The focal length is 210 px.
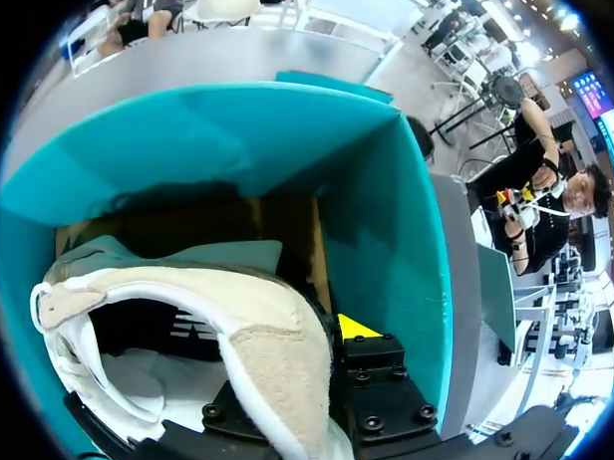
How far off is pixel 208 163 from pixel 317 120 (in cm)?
7.5

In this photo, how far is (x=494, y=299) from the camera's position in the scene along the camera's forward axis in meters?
0.38

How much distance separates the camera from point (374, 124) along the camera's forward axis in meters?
0.11

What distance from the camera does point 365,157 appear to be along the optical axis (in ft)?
0.43

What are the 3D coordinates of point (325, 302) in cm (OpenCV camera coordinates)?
(1.8, 7.2, 20.0)

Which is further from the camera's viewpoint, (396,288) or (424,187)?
(396,288)

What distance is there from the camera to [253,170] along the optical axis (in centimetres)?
14.6

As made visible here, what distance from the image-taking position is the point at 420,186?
90 millimetres

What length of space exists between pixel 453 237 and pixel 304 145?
0.984 ft

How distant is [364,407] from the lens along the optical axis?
4.8cm

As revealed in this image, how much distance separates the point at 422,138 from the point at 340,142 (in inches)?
43.47

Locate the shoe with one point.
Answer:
(257,313)

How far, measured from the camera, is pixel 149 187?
0.13 metres

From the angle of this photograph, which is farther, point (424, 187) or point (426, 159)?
point (426, 159)

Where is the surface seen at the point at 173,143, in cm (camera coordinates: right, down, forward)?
(-7.6, -4.9, 9.4)

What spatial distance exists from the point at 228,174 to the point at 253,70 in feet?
1.75

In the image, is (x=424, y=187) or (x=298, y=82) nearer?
(x=424, y=187)

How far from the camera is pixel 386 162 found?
0.11 meters
